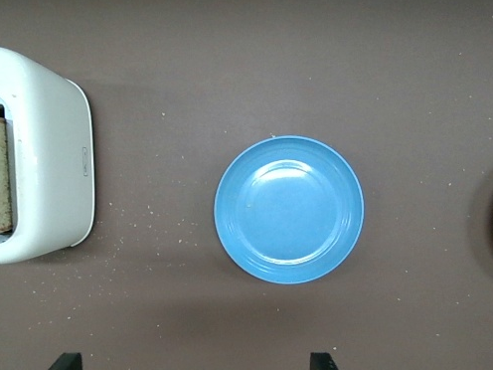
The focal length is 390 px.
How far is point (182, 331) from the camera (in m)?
0.56
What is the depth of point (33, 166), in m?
0.38
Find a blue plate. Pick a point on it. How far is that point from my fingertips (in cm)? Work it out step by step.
Where the fingertips would meet: pixel (197, 361), depth: about 16.4 cm
Blue plate: pixel (288, 203), depth: about 53.0 cm
Ahead = object depth - fingertip depth = 53.0 - 16.4 = 36.6 cm
Right of the fingertips: about 10.2 cm
Down from the fingertips: about -7.9 cm
Straight-line distance = sqrt(ahead^2 + right^2 + down^2) = sqrt(36.6^2 + 10.2^2 + (-7.9)^2) = 38.8 cm
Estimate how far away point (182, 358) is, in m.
0.56
